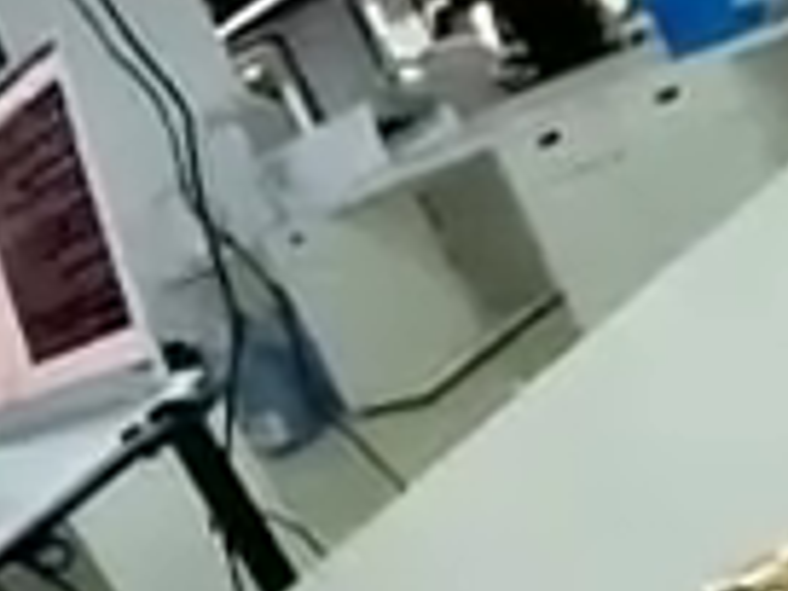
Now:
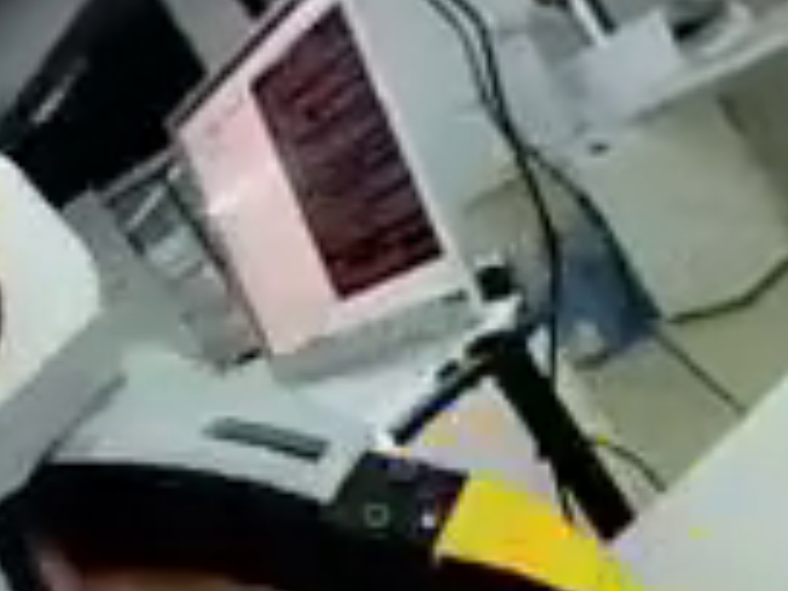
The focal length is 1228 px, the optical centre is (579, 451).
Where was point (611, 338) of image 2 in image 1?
[296, 430]
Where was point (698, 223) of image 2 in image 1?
[388, 317]
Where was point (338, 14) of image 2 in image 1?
[56, 89]
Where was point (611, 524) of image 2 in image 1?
[274, 587]
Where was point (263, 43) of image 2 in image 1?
out of view
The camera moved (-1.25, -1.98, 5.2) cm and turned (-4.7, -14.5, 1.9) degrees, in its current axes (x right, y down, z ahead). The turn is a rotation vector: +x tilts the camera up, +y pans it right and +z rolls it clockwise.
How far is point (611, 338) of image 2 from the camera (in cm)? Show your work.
Match in image 1: (296, 430)
Lens distortion: small
With the camera's turn undone = (296, 430) rotated by (4.7, 14.5, -1.9) degrees = (609, 334)
Disparity in y = 334 - 338 = -4 px, too small to triangulate
Depth ≈ 415.4 cm
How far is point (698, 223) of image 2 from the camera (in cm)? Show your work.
Match in image 1: (388, 317)
Lens distortion: small
With the camera's turn undone = (388, 317) rotated by (4.7, 14.5, -1.9) degrees = (694, 216)
Disparity in y = 216 - 223 = -7 px, too small to triangulate
Depth ≈ 390.4 cm
